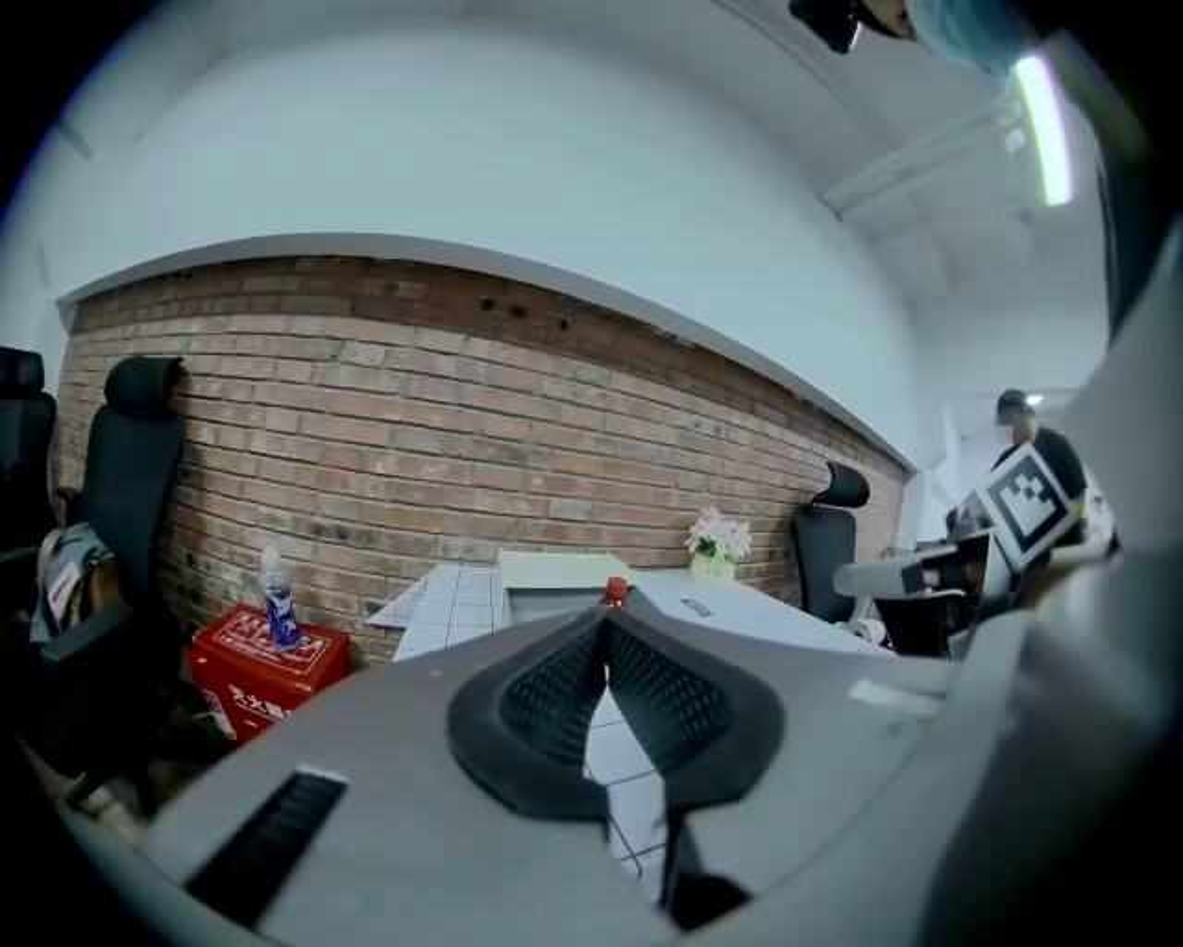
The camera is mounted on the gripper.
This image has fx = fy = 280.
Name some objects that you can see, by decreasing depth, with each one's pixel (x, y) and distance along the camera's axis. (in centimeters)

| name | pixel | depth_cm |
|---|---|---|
| black office chair | [823, 531] | 92.6 |
| red bottle cap | [616, 587] | 38.0 |
| plastic bottle | [616, 589] | 38.0 |

